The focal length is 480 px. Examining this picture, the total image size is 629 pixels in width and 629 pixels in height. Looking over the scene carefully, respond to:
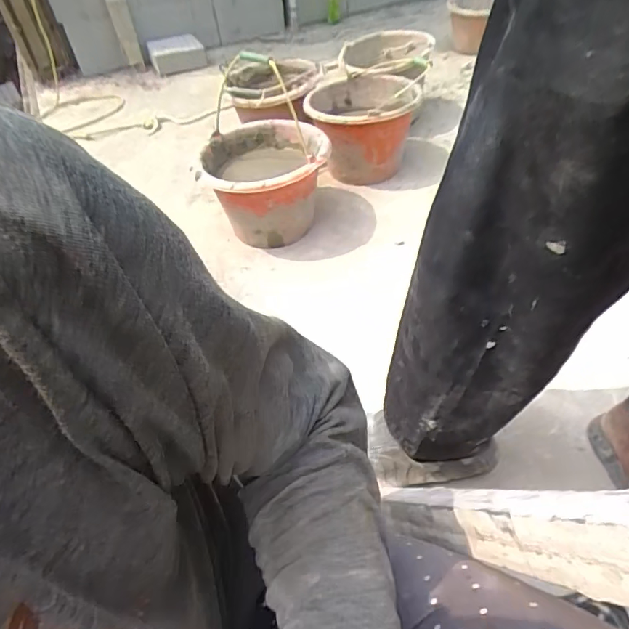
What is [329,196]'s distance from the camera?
1261 mm

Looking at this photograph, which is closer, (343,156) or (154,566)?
(154,566)

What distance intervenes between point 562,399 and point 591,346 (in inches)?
5.39

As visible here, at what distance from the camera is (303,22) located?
214.5 centimetres

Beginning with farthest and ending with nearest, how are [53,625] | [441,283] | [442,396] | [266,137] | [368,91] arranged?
1. [368,91]
2. [266,137]
3. [442,396]
4. [441,283]
5. [53,625]

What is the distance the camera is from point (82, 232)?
0.13 meters

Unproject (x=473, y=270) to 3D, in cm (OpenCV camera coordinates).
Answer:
(12.6, -3.5, 37.7)

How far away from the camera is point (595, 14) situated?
24.6 centimetres

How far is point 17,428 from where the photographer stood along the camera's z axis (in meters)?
0.13

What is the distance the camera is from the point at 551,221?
0.33m

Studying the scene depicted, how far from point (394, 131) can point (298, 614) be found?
1099 millimetres

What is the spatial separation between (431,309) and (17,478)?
1.130 feet

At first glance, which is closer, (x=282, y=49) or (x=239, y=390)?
(x=239, y=390)

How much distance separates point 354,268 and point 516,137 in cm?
84.2

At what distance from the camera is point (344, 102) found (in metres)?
1.32

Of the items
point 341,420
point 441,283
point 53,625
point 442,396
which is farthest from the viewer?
point 442,396

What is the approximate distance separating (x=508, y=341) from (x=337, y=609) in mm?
283

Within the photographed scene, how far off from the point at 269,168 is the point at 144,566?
3.255 feet

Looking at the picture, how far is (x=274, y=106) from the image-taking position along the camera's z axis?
1.19 m

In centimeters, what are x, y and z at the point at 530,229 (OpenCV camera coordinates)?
(15.5, -6.1, 34.2)

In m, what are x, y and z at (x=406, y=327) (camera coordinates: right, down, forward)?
(0.095, 0.014, 0.491)

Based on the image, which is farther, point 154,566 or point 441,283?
point 441,283

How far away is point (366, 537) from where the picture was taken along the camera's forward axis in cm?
25.9
